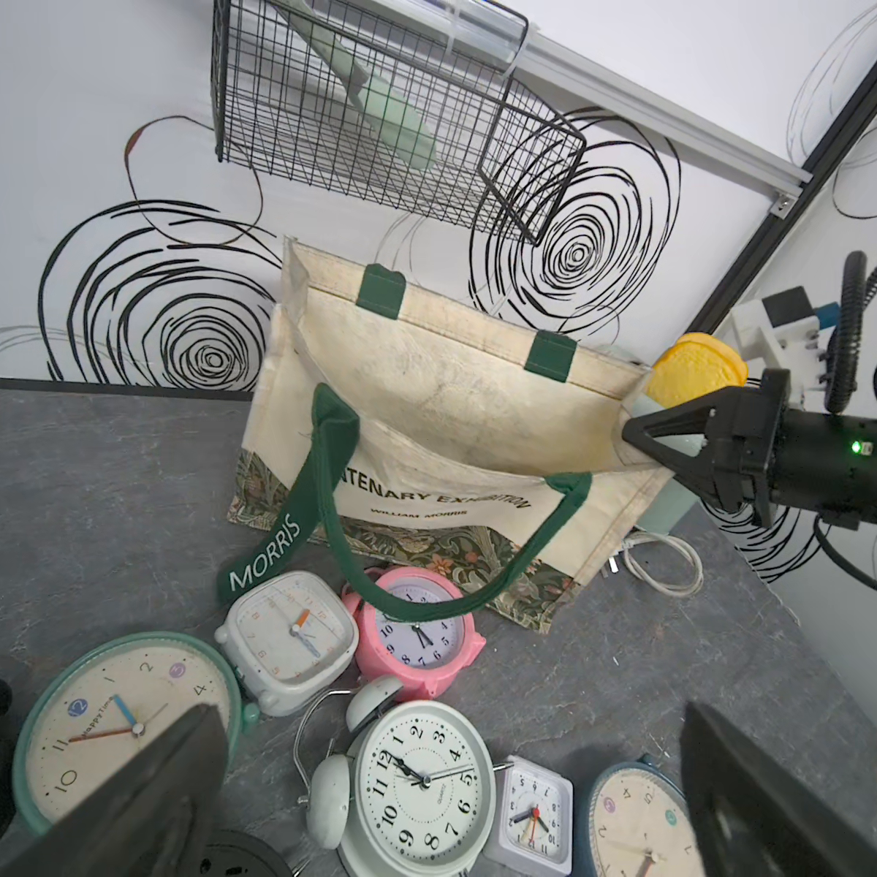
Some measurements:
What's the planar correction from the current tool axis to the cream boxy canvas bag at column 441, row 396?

Left: 0.4in / down: 2.6in

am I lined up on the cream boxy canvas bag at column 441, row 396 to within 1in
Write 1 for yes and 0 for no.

0

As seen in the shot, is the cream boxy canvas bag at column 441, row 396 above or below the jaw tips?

Above

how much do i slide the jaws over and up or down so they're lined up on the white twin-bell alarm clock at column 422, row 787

Left: 0.8in / down: 10.6in

